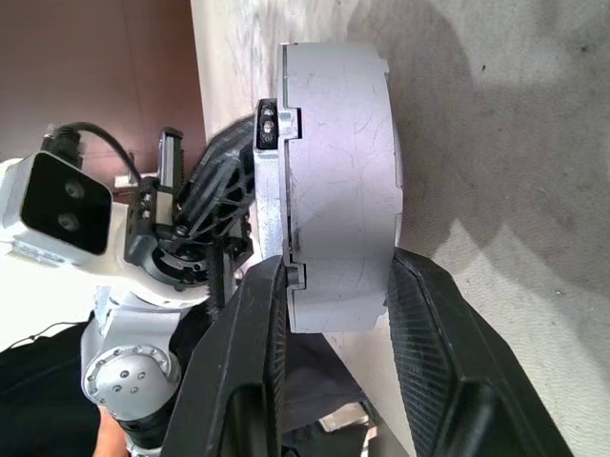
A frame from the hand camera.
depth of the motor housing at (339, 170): 8.5cm
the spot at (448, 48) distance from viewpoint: 10.0cm
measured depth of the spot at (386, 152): 8.6cm
